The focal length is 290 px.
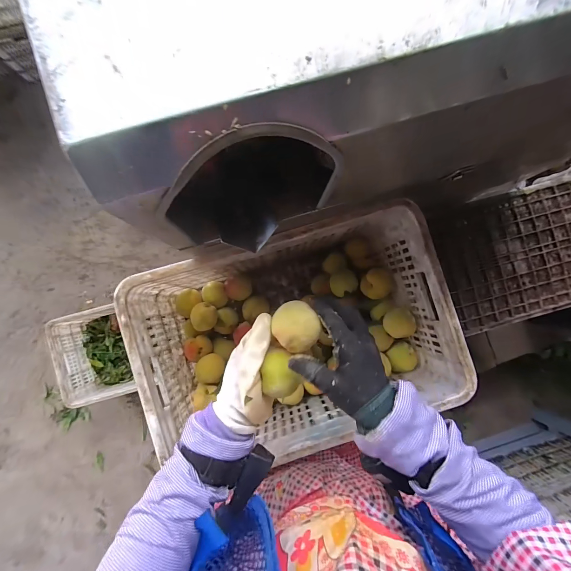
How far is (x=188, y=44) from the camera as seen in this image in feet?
0.644

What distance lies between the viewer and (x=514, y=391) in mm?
1690

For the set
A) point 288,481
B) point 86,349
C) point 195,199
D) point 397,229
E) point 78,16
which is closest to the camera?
point 78,16

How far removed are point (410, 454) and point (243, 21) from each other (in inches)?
15.43

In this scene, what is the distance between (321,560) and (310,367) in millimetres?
156

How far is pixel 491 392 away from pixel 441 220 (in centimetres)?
135.8

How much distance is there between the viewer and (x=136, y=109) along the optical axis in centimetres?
19.5

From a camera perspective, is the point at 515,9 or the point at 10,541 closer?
the point at 515,9

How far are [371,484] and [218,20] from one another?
55.2 cm

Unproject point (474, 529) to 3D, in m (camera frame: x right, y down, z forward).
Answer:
(0.191, 0.246, 0.296)

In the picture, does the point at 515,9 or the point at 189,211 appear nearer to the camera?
the point at 515,9

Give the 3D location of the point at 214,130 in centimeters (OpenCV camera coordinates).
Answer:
(-5.0, -10.8, 20.5)

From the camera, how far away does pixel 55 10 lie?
19.4cm

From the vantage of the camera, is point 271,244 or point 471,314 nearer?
point 271,244

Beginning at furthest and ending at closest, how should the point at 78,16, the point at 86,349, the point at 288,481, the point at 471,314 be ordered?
the point at 86,349 > the point at 471,314 > the point at 288,481 > the point at 78,16

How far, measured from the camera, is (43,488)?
4.752 ft

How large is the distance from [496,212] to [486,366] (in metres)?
0.913

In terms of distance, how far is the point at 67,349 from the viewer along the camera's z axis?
127.0cm

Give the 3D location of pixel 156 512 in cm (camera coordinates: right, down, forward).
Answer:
(-13.7, 23.9, 30.9)

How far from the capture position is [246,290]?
0.721m

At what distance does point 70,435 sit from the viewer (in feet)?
4.708

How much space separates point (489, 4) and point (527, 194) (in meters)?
0.836

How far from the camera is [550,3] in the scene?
8.39 inches
